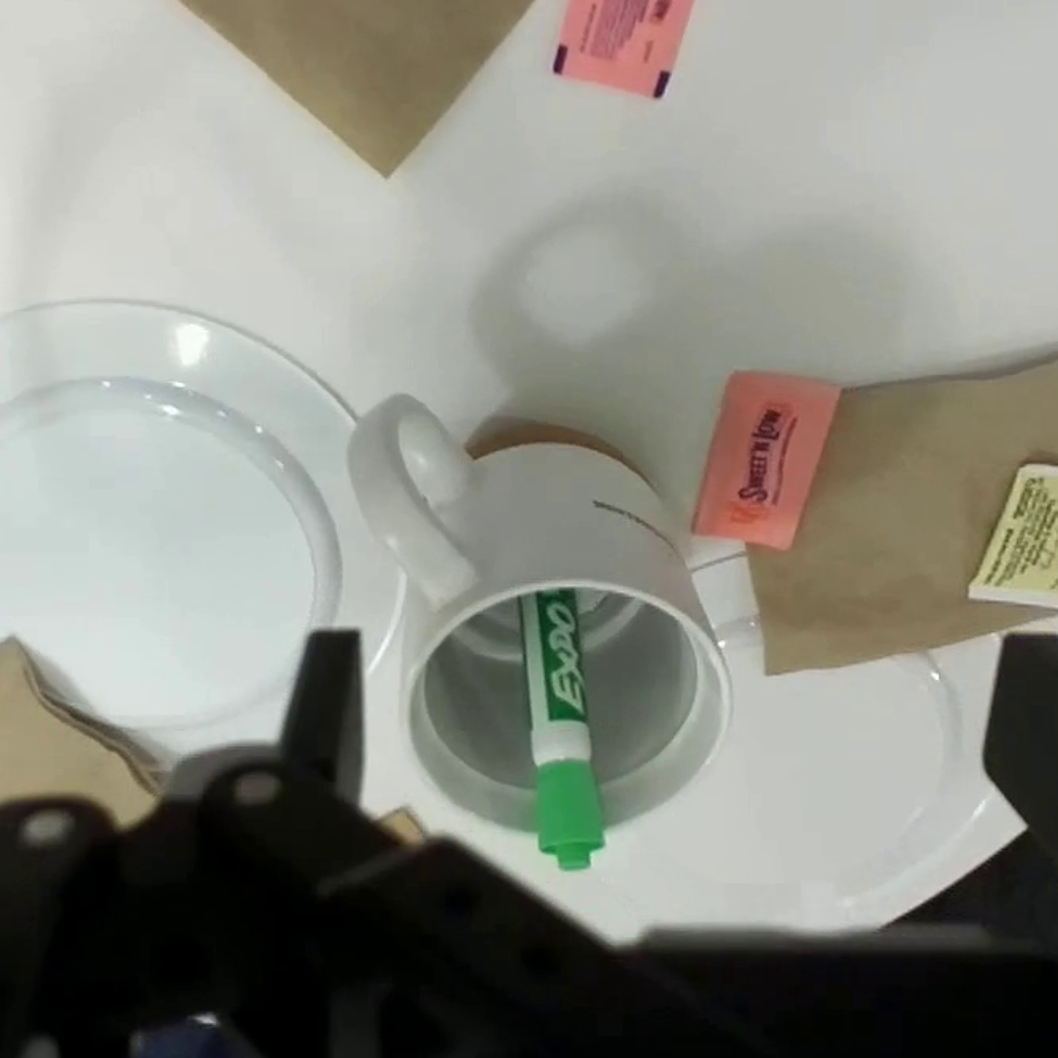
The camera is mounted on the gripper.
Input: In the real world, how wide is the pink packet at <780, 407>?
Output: Around 3.7 centimeters.
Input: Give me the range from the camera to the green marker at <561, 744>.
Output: Around 32.6 centimeters.
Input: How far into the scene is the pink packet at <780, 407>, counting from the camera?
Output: Around 38.7 centimeters.
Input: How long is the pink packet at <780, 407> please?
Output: Around 5.9 centimeters.
